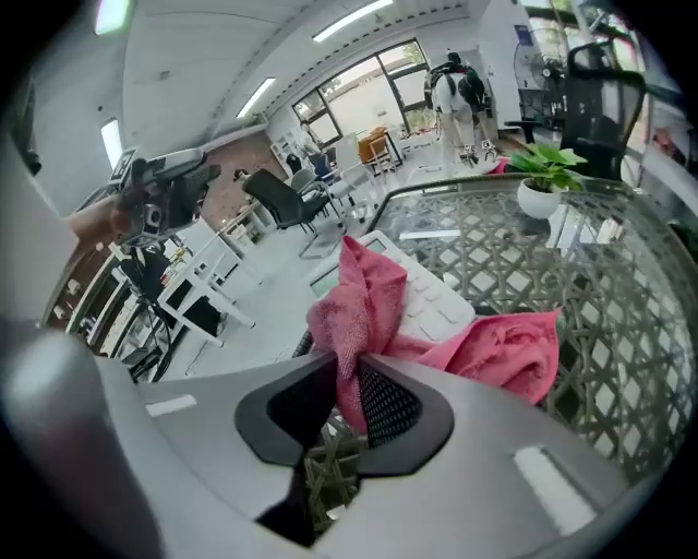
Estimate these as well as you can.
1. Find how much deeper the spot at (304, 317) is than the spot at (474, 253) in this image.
99.6 centimeters.
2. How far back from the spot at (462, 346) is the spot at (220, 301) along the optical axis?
101.7 centimeters.
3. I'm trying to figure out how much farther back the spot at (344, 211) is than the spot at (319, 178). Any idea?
70.5 centimeters.
